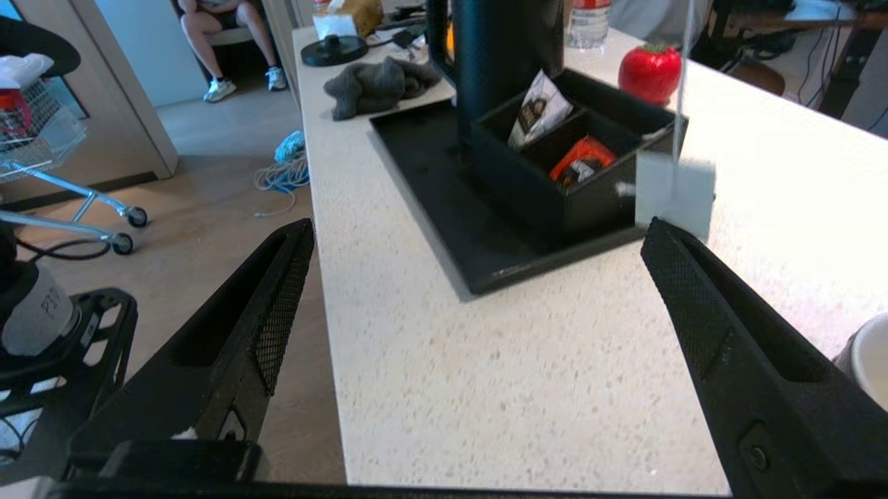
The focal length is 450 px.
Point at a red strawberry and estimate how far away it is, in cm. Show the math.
Pixel: (649, 68)
Edges: (620, 64), (679, 79)
Apparent span = √((679 − 620)² + (79 − 64)²) = 61 px
True span ≈ 7.6 cm
Depth = focal length × true span / apparent span = 450 × 7.6 / 61 = 56.1 cm
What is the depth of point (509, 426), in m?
0.27
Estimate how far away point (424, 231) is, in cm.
44.9
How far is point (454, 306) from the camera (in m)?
0.36
